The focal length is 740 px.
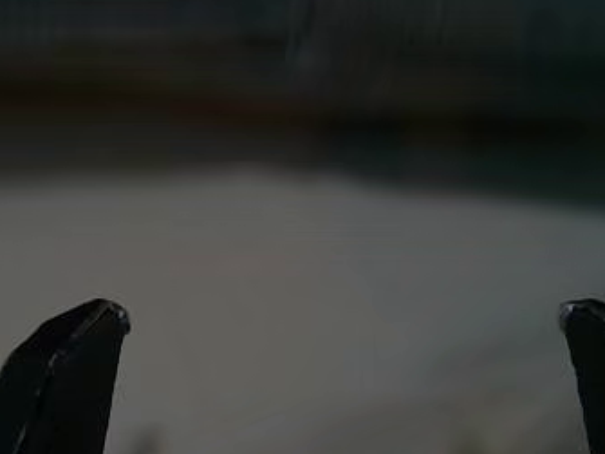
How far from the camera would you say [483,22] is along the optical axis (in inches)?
6.61

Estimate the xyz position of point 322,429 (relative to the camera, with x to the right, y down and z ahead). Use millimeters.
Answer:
(5, 49, 180)

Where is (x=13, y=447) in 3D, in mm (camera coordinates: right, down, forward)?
(-30, 23, 75)

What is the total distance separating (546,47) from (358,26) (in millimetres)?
43

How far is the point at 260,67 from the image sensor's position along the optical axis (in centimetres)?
19.0

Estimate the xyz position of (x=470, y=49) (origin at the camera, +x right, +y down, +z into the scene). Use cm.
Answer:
(3.9, -4.2, 17.5)

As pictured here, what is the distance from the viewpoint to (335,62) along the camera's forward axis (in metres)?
0.185

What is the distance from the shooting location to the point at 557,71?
176 millimetres

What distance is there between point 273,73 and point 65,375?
0.121m

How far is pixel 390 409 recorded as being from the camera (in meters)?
0.186

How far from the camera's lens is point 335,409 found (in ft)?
0.597

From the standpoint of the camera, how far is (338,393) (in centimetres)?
18.3

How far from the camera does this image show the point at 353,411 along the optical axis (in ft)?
0.602

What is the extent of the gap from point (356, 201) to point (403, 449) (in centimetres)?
6.5

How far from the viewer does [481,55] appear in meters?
0.176
